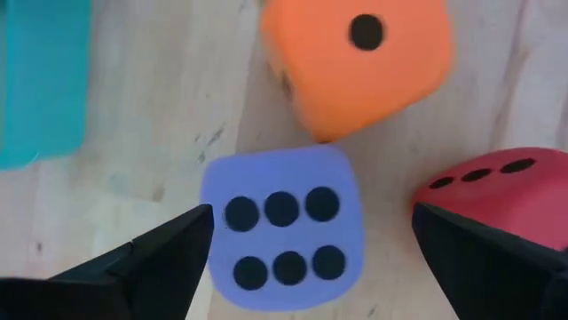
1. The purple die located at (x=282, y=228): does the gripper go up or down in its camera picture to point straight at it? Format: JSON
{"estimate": "down"}
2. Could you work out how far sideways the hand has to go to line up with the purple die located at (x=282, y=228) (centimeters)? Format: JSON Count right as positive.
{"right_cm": -1.2}
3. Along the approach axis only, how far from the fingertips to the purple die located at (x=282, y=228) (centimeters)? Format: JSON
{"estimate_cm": 1.6}
